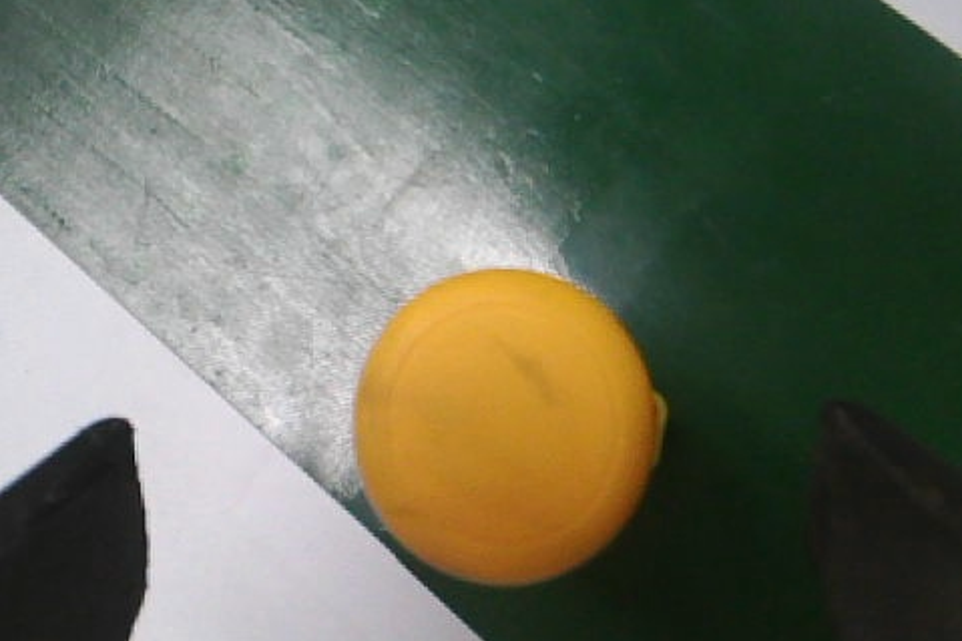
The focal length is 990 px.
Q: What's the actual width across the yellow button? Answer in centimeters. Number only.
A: 3.6
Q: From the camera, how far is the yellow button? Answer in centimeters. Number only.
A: 11.6
